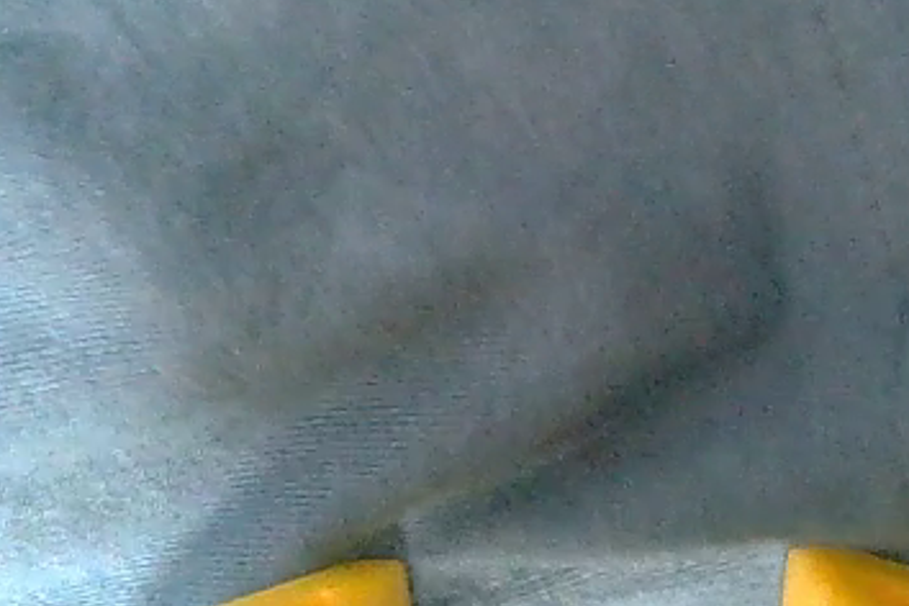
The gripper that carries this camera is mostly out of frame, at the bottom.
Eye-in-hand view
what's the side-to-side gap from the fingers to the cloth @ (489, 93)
Left 0.8 cm.
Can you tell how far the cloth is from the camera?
~7.5 cm.
